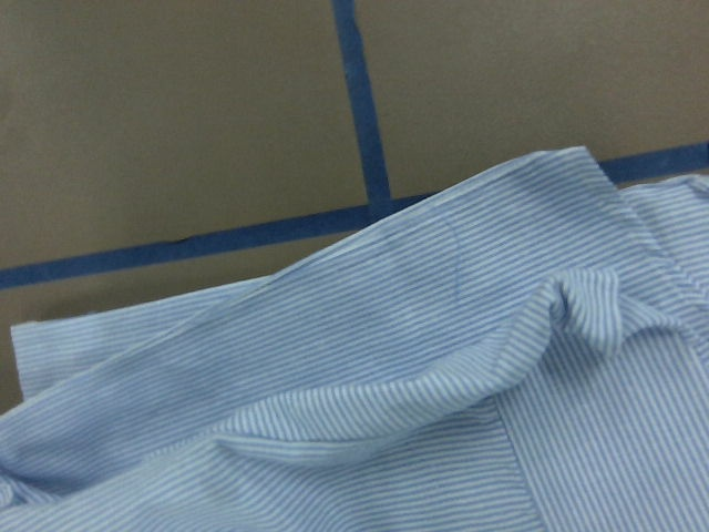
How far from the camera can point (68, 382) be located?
205 millimetres

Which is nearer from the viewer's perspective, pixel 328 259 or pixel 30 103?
pixel 328 259

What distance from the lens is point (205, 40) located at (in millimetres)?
222

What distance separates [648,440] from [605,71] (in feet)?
0.440

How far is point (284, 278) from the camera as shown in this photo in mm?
197

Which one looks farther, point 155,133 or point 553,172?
point 155,133

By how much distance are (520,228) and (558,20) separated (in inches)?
3.24

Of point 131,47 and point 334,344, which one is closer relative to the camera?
point 334,344

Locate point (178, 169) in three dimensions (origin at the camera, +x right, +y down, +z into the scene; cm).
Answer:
(-7.7, -4.2, 22.3)

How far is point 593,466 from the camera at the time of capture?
17.8cm

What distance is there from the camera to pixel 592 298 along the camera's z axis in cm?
17.4

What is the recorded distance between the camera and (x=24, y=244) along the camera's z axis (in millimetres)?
237

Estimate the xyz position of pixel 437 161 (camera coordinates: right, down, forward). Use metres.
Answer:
(0.032, -0.041, 0.203)

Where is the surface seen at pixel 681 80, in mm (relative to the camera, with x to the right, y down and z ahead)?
(119, -67, 187)

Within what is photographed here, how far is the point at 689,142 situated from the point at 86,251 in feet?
0.822

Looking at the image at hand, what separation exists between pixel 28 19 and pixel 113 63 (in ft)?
0.169

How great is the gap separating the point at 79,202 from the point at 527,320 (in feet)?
0.651

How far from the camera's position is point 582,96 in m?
0.194

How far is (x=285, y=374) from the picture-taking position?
20.6 cm

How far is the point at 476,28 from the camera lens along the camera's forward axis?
0.657 ft

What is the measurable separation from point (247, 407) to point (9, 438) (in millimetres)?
103
